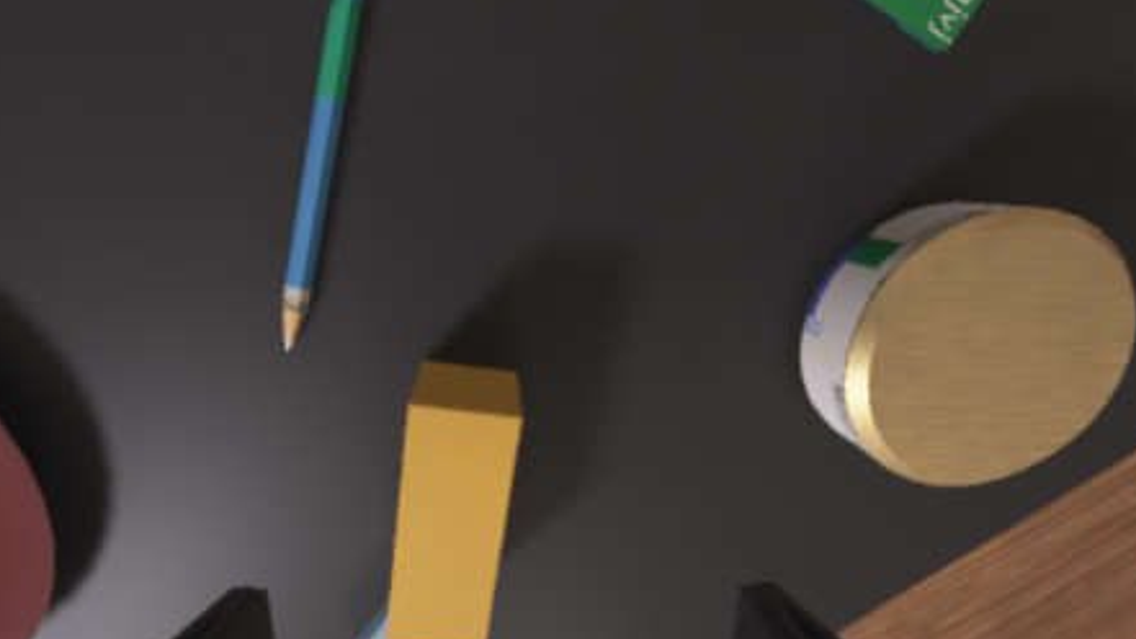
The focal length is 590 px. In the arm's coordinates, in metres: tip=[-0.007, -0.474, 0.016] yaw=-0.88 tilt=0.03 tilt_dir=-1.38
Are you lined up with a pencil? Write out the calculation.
Pencil: at (328, 112)
Where the gripper would land: (498, 427)
Offset right in the image ≈ -0.046 m
Offset up in the image ≈ 0.084 m
Image right, in the arm's axes = (cos(yaw), sin(yaw)) = (cos(-0.88), sin(-0.88)) = (0.637, -0.771)
Image up, in the arm's axes = (-sin(yaw), cos(yaw)) = (0.771, 0.637)
Move = offset right × image right + offset up × image up = -0.046 × (0.637, -0.771) + 0.084 × (0.771, 0.637) = (0.035, 0.089) m
New position = tip + move = (-0.007, -0.474) + (0.035, 0.089) = (0.028, -0.385) m
Distance to move = √(0.035² + 0.089²) = 0.096 m
Lined up (within 0.02 m)? 0.096 ≥ 0.02, so no
